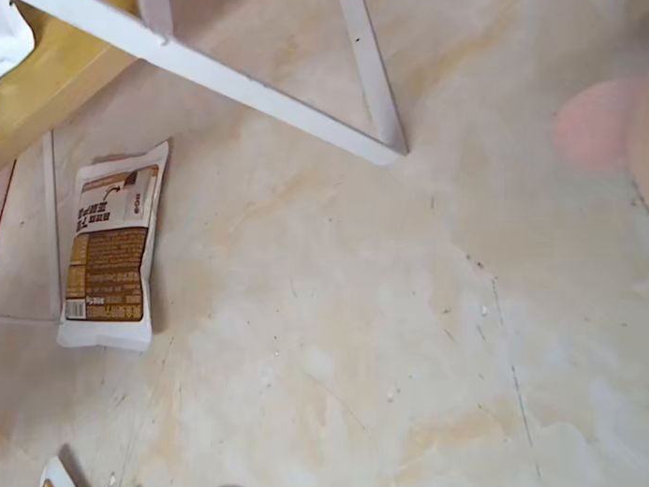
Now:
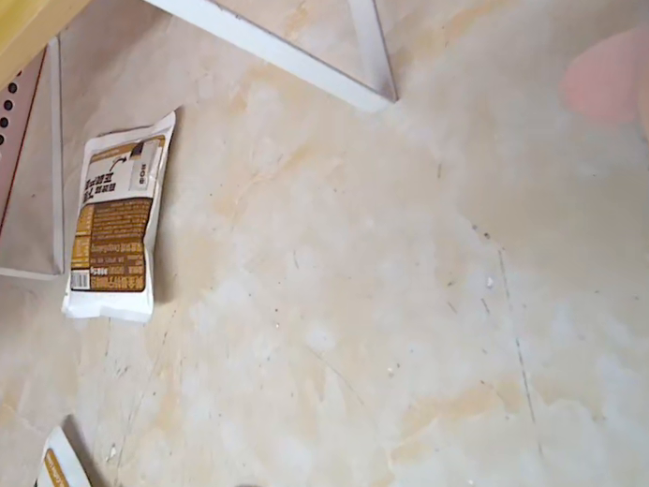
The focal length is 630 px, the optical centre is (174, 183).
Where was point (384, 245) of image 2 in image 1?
[380, 274]
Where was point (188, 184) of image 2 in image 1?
[183, 213]
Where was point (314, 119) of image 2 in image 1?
[307, 150]
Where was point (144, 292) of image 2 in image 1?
[142, 321]
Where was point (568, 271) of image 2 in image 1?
[559, 299]
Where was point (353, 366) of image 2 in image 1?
[353, 392]
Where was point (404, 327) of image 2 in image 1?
[402, 353]
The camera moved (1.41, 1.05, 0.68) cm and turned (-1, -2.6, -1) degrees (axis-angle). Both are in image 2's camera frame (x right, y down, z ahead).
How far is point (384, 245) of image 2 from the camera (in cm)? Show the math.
Same point in image 1: (380, 274)
Lens distortion: small
Corrected for the turn = (380, 274) rotated by (1, 2.6, 1) degrees = (410, 268)
Shift in x = 410 - 384 = 26 px
Pixels from centre = 410 - 174 = 236 px
Depth = (focal length * move right - pixels from centre * move ahead) / shift = (630 * 1.41 - 236 * 0.68) / 26 = (888.3 - 160.48) / 26 = 727.82 / 26 = 28.0 cm
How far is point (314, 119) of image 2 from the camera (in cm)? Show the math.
Same point in image 1: (307, 150)
Lens distortion: small
Corrected for the turn = (307, 150) rotated by (1, 2.6, 1) degrees = (338, 141)
Shift in x = 338 - 314 = 24 px
Pixels from centre = 338 - 174 = 164 px
Depth = (focal length * move right - pixels from centre * move ahead) / shift = (630 * 1.41 - 164 * 0.68) / 24 = (888.3 - 111.52) / 24 = 776.78 / 24 = 32.4 cm
